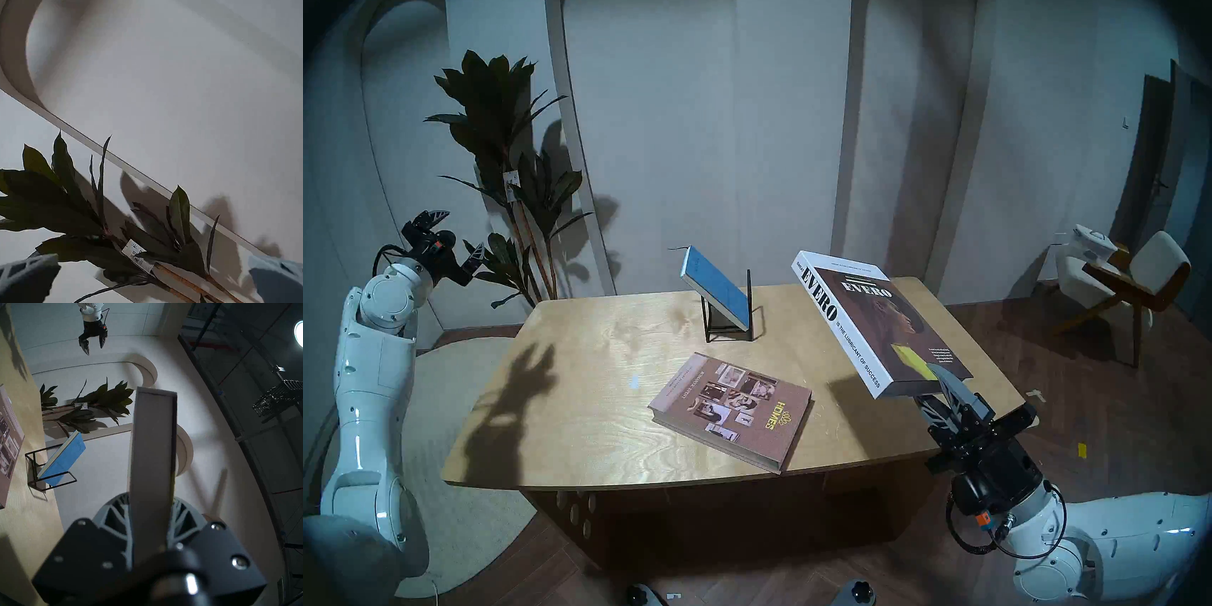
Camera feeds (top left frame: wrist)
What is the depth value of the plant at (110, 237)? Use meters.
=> 1.00 m
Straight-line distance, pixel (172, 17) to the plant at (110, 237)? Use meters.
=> 1.04 m
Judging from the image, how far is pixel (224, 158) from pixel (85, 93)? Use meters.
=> 0.75 m
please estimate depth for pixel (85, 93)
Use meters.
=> 1.39 m
